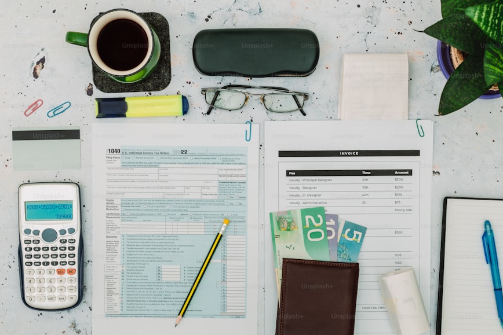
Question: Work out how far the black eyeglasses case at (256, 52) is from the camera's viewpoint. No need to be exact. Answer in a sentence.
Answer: Measured from the camera, the black eyeglasses case at (256, 52) is 69 cm away.

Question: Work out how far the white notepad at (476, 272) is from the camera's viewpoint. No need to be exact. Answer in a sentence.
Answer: Measured from the camera, the white notepad at (476, 272) is 71 cm away.

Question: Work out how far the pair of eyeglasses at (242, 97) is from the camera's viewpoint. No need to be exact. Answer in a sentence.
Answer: Measured from the camera, the pair of eyeglasses at (242, 97) is 71 cm away.

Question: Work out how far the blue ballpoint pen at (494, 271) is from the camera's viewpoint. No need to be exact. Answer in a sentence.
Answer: Measured from the camera, the blue ballpoint pen at (494, 271) is 70 cm away.

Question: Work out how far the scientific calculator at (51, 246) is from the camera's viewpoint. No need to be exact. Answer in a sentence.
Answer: Measured from the camera, the scientific calculator at (51, 246) is 70 cm away.

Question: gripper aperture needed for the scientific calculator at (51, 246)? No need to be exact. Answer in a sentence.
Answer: The real width of the scientific calculator at (51, 246) is roughly 8 cm.

